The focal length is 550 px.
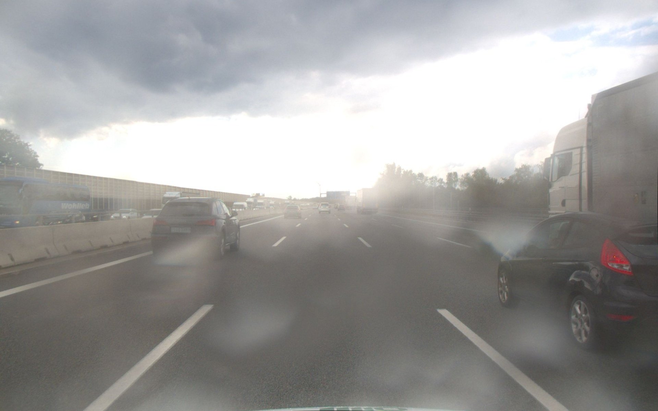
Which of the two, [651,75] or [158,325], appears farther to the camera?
[651,75]

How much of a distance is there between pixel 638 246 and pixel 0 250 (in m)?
12.5

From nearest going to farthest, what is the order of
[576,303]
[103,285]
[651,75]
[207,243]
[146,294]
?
1. [576,303]
2. [146,294]
3. [103,285]
4. [651,75]
5. [207,243]

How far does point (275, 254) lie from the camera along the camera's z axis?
16732 millimetres

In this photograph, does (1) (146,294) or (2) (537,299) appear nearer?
(2) (537,299)

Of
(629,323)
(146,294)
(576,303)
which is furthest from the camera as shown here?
(146,294)

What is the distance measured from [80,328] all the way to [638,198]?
34.8 ft

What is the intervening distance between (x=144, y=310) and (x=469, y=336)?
178 inches

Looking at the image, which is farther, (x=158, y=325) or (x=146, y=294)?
(x=146, y=294)

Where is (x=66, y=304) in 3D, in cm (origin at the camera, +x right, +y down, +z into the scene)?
(-403, 147, 831)

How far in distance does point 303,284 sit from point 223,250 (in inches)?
240

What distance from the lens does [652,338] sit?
4.77 m

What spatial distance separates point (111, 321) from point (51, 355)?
155 centimetres

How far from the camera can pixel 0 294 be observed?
9.18 m

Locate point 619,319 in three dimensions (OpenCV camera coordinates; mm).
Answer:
(2762, 1085, 5358)

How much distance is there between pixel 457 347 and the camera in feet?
19.7

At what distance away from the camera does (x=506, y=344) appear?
20.0ft

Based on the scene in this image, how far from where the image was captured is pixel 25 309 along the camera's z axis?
7.95m

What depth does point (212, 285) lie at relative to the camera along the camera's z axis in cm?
1033

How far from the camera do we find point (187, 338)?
6300 mm

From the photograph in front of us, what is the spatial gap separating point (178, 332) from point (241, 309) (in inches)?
59.4

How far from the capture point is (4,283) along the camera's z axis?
10.4 m

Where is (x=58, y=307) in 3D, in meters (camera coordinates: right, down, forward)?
(-4.04, 1.47, 8.11)
